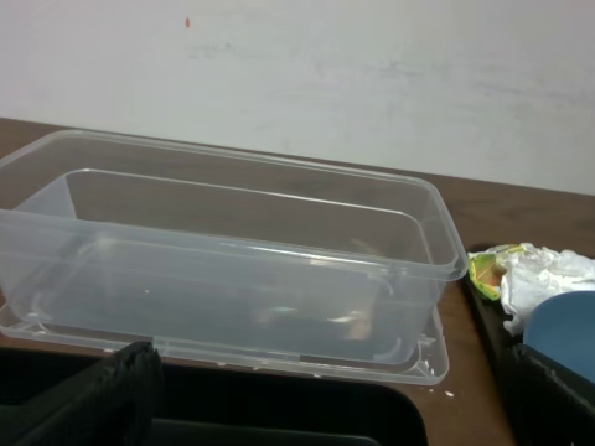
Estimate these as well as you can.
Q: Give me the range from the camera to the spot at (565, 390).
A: ~0.068 m
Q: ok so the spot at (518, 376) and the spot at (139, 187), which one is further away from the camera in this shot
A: the spot at (139, 187)
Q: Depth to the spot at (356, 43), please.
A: ~0.524 m
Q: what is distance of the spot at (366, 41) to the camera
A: ~0.522 m
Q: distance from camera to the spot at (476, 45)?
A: ~0.512 m
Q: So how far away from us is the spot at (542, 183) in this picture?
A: ~0.608 m
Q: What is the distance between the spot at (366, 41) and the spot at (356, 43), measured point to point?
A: ~0.013 m
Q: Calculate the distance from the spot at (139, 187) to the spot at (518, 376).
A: ~0.344 m
